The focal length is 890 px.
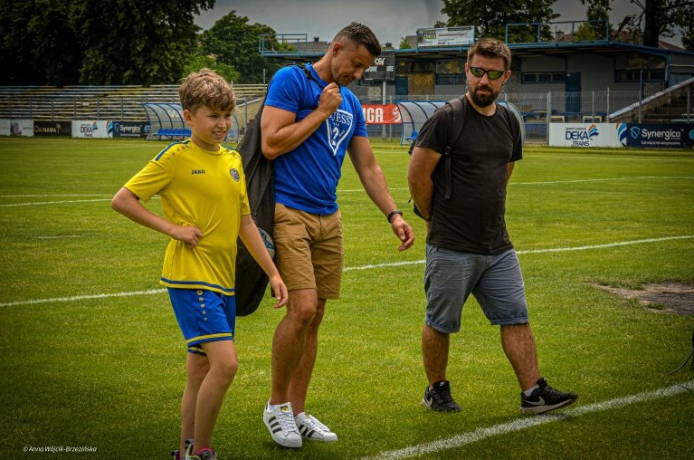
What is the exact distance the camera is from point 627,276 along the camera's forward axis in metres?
9.68

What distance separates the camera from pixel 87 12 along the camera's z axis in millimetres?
67591

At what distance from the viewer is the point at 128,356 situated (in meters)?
6.43

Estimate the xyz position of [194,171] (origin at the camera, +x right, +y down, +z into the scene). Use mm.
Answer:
(-705, -271, 4149)

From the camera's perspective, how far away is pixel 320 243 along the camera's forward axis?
4.93 metres

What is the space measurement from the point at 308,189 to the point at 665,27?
65.9 m

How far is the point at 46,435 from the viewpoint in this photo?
4.79m

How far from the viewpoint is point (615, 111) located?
4774 centimetres

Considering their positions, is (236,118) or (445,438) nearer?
(445,438)

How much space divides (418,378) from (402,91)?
2566 inches

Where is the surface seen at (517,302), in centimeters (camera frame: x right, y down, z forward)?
(99, 43, 523)

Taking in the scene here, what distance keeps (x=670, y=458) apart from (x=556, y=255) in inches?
260

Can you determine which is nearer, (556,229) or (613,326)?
(613,326)

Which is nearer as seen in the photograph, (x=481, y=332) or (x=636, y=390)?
(x=636, y=390)

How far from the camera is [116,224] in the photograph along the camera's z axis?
1369cm

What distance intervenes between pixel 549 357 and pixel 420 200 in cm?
192

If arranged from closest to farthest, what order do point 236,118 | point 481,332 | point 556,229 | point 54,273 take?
point 481,332 → point 54,273 → point 556,229 → point 236,118

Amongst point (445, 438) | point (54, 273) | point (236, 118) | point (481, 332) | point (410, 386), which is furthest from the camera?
point (236, 118)

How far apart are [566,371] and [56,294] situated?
491 cm

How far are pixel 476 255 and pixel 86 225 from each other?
959 cm

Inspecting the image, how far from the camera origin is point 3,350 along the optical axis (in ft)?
21.3

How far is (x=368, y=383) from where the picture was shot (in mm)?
5843

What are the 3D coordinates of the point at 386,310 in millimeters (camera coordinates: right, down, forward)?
(357, 717, 8015)
